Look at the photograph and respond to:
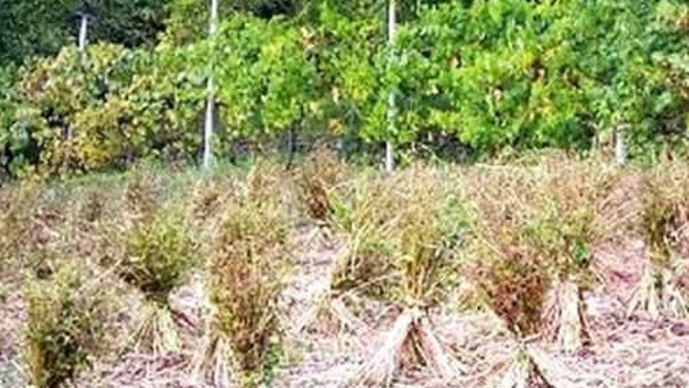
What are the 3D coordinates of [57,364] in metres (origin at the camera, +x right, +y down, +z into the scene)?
(-0.77, 0.46, 3.05)

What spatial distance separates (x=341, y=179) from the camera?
19.2ft

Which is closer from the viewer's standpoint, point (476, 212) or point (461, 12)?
point (476, 212)

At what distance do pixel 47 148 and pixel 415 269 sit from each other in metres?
7.37

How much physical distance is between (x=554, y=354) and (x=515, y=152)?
3938 millimetres

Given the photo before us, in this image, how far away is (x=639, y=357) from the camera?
345 centimetres

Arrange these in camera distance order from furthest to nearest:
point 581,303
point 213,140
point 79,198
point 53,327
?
point 213,140 → point 79,198 → point 581,303 → point 53,327

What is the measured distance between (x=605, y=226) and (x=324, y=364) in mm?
1398

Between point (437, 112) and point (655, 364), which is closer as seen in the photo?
point (655, 364)

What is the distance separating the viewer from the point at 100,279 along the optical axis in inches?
153

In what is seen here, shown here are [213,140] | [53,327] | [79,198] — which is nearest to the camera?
[53,327]

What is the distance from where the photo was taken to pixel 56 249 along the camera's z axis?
5.23m

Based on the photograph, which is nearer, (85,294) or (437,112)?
(85,294)

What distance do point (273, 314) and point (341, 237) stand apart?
1419 millimetres

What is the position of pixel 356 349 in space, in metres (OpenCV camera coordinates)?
(0.05, 0.54, 3.81)

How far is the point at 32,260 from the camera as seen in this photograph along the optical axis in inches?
196

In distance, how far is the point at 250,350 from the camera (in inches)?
120

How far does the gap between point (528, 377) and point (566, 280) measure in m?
0.51

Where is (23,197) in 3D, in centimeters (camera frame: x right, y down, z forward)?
(-177, 2, 626)

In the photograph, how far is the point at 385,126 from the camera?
816cm

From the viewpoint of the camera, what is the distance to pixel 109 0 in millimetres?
13219

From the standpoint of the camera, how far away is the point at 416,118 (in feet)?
26.4

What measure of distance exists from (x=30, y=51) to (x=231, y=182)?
5941mm
